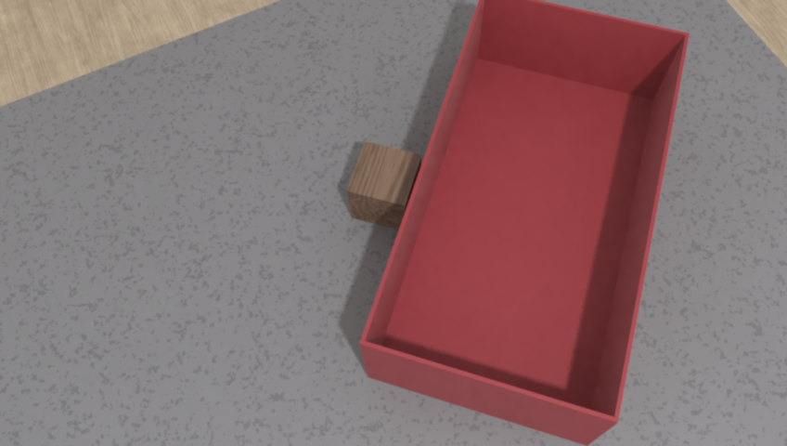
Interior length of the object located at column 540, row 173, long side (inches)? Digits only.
9.0
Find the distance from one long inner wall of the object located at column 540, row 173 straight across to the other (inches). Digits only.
4.7
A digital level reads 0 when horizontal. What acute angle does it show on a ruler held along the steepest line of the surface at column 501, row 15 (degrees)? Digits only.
90
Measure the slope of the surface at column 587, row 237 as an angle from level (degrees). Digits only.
0
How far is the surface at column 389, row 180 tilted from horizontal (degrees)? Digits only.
0
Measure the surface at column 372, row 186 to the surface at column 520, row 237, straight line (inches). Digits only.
3.7
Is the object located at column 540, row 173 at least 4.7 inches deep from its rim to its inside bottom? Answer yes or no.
No
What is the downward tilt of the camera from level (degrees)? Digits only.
64
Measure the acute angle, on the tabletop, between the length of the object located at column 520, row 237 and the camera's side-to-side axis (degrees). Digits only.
72
